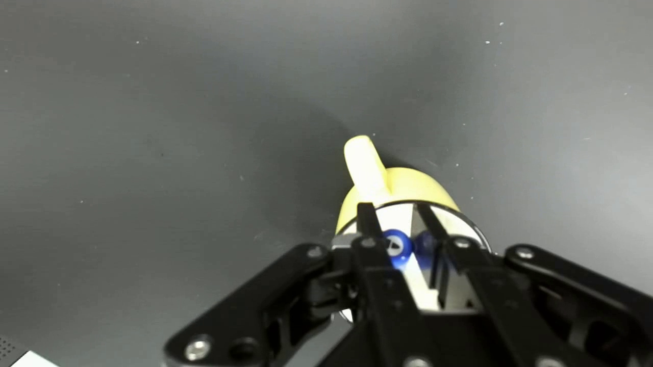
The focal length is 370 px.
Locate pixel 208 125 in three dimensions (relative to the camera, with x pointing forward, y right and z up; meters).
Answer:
(0.285, -0.091, 0.046)

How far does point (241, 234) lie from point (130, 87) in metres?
0.142

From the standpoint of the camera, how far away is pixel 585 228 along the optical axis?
0.284 m

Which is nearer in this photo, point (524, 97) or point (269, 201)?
point (524, 97)

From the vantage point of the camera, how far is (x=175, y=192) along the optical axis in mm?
307

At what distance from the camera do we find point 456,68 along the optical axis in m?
0.255

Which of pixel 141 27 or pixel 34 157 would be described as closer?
pixel 141 27

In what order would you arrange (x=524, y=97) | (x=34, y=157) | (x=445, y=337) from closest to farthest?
(x=445, y=337), (x=524, y=97), (x=34, y=157)

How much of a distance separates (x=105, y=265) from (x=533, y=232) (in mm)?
365

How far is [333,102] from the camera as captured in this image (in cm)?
27.1

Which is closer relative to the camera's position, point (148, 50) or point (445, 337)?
point (445, 337)

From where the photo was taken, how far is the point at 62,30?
0.272 meters

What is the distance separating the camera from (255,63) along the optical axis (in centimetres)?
26.7

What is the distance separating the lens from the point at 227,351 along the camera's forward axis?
82 millimetres

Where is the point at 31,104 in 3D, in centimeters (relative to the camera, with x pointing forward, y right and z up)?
(29.3, -23.2, 6.4)

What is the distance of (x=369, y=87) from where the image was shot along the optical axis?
26.5cm

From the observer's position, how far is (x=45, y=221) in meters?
0.328

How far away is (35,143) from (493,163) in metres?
0.360

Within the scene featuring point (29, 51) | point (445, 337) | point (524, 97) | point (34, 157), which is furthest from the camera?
point (34, 157)

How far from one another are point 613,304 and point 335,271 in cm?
7.5

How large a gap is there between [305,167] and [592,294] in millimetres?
213

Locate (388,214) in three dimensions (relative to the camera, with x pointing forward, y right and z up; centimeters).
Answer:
(19.3, 3.1, -1.5)

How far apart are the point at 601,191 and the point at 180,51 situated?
1.054 feet
